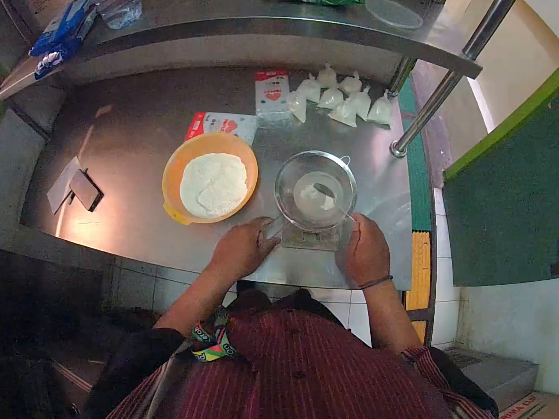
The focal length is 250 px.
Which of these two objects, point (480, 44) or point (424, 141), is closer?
point (480, 44)

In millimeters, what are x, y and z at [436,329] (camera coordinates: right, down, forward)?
(954, 748, 1189)

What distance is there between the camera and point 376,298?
1.328 ft

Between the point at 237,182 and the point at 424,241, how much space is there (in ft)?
4.138

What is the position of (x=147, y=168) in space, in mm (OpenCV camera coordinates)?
(-402, -121, 678)

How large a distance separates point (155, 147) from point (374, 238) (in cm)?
65.4

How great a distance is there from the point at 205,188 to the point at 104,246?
1.270 feet

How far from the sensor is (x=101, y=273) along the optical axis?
1.146 m

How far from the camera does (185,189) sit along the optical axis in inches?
23.03

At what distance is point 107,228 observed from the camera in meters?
0.629

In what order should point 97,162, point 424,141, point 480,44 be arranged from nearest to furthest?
point 480,44, point 97,162, point 424,141

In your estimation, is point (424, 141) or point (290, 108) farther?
point (424, 141)

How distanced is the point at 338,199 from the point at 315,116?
302 millimetres

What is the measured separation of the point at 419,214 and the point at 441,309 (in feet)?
2.083

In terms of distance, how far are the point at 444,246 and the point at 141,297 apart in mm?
1919

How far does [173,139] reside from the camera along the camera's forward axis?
2.303ft

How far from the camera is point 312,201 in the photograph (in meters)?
0.559

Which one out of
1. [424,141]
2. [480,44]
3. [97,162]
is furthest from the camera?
[424,141]

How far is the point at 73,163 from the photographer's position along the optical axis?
2.123ft

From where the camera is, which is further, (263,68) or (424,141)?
(424,141)

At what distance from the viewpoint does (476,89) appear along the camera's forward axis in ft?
3.712

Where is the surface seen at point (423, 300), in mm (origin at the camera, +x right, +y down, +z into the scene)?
(857, 553, 1252)

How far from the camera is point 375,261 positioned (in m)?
0.420
